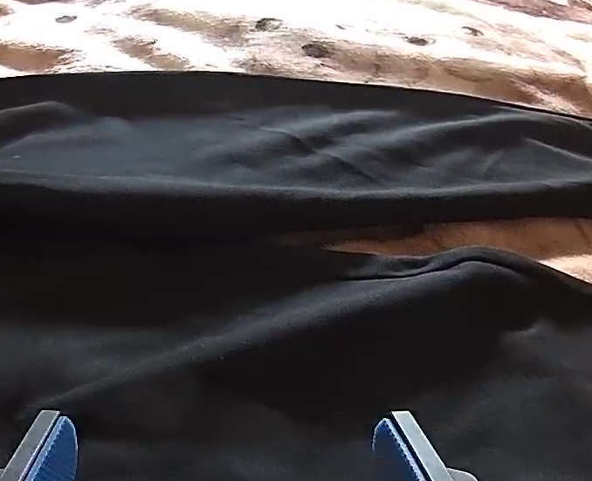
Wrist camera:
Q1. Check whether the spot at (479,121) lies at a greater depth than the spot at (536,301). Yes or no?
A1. Yes

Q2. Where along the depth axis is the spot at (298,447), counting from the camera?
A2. 22.4 cm

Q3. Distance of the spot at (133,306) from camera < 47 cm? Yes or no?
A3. Yes

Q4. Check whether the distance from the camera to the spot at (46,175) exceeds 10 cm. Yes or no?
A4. Yes

